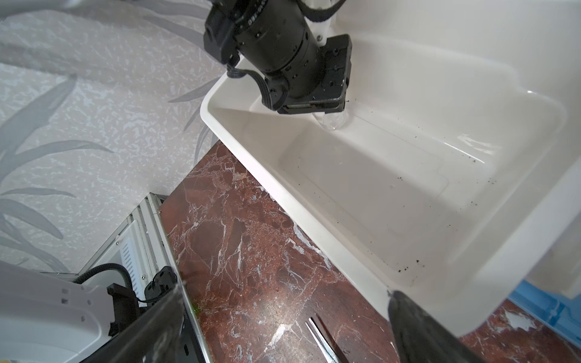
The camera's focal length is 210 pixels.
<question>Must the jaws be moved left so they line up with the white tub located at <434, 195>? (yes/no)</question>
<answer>no</answer>
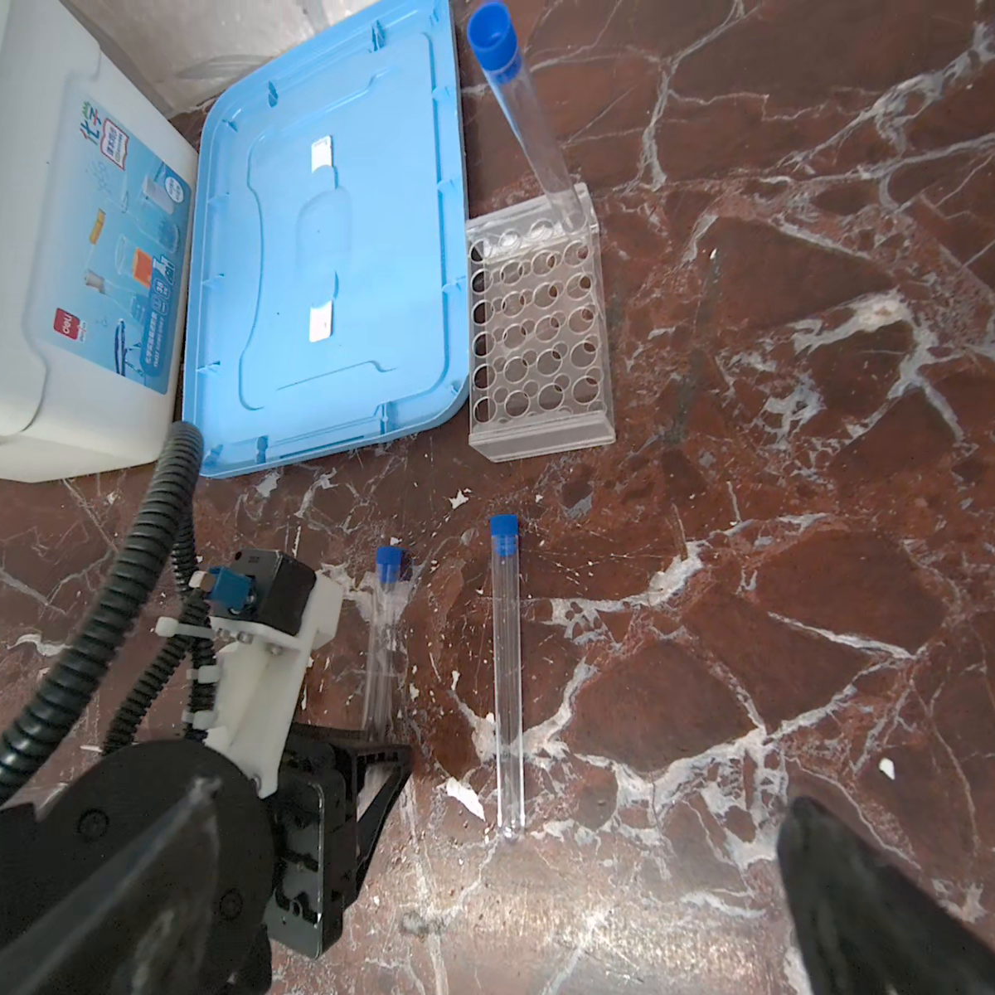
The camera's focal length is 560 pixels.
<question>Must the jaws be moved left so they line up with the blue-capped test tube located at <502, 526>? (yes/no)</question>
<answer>no</answer>
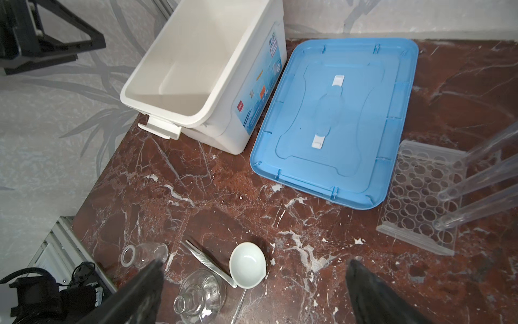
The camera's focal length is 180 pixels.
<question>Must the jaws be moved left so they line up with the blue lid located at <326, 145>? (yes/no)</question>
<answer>no</answer>
